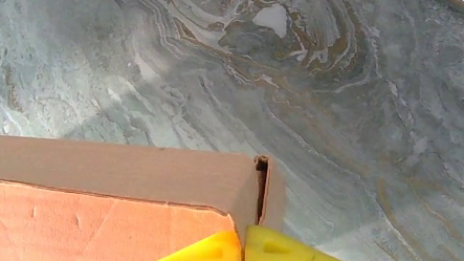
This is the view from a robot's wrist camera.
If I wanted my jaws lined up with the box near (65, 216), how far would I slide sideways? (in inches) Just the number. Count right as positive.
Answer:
-1.6
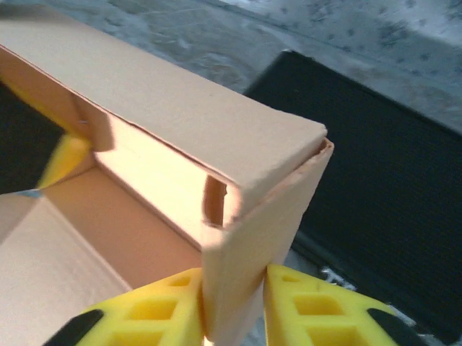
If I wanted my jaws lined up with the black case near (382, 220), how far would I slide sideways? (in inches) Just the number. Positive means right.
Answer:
+5.5
